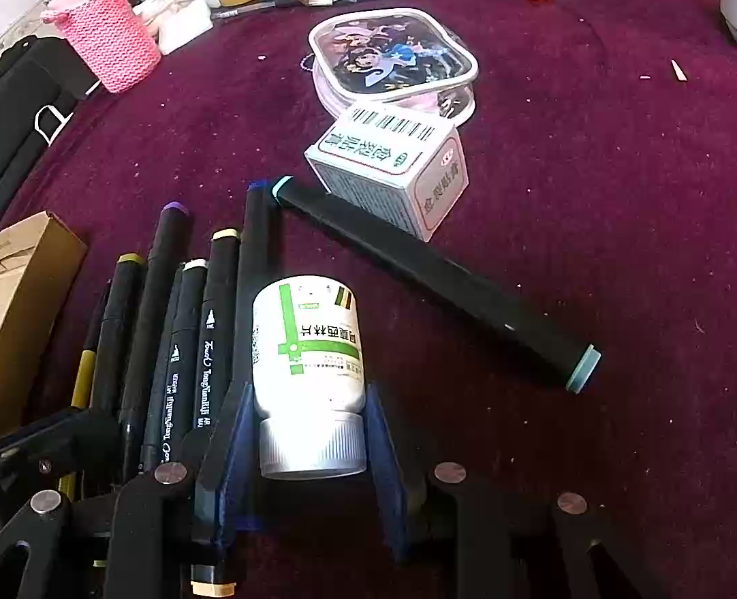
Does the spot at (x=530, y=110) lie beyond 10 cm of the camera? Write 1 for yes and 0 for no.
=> 1
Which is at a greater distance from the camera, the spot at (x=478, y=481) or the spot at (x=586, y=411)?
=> spot at (x=586, y=411)
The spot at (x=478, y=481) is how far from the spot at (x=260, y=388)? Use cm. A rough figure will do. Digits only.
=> 6
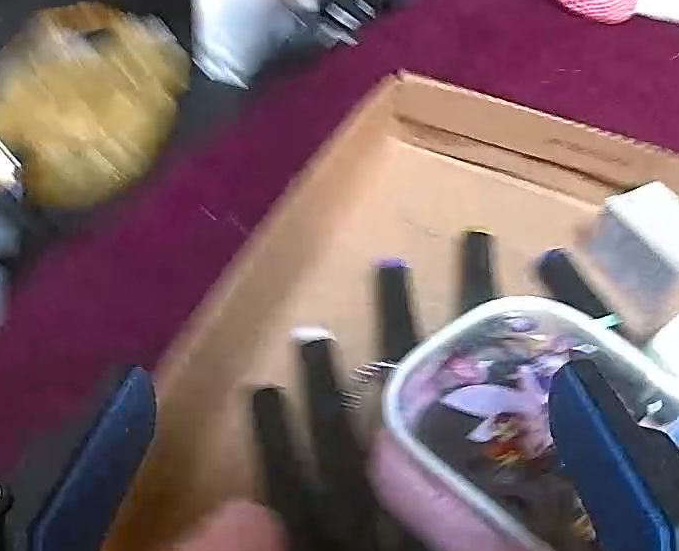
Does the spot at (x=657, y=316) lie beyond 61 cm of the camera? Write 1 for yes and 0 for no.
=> 0
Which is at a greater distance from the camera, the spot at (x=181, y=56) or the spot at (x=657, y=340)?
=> spot at (x=181, y=56)
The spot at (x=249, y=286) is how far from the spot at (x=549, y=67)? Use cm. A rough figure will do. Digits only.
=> 29
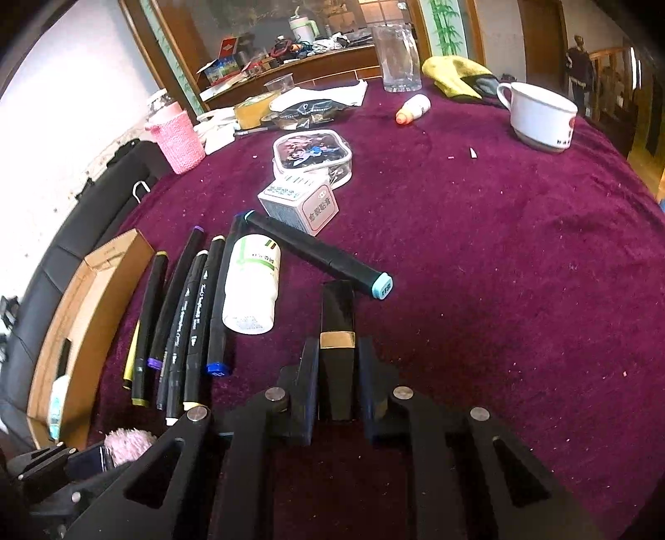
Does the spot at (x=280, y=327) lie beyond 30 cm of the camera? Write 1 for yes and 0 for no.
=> 0
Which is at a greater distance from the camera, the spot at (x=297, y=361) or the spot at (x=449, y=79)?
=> spot at (x=449, y=79)
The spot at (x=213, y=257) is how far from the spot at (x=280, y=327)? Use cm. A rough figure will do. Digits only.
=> 9
